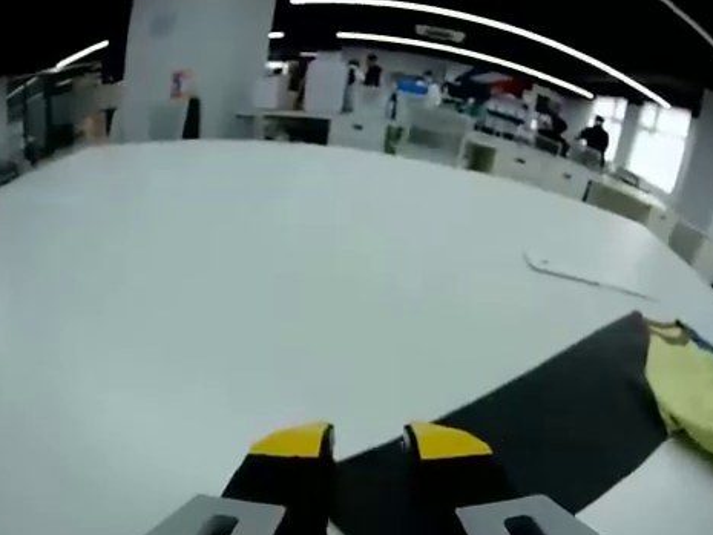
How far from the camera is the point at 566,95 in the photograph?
464.0 centimetres

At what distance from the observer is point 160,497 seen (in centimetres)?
12.3

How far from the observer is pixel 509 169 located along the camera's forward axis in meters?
2.095

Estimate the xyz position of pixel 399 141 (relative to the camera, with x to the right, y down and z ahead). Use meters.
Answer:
(0.291, -0.875, 2.132)

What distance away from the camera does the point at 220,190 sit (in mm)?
575

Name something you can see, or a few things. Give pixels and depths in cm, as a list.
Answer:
- mat (538,426): 18.9 cm

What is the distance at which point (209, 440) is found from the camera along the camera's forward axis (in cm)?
16.6

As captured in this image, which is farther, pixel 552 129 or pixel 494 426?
pixel 552 129

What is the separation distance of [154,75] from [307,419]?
3.015 m

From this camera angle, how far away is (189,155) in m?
0.837

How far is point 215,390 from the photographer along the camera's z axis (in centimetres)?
20.2

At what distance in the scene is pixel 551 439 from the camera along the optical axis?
0.178 meters

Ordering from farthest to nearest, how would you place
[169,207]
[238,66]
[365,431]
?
[238,66], [169,207], [365,431]

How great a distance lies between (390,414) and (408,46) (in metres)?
6.438

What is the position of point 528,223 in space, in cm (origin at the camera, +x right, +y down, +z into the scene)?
(33.5, -9.2, 57.3)

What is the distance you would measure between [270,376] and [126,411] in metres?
0.114

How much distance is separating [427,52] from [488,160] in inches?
169.91

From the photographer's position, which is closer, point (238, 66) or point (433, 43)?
point (238, 66)
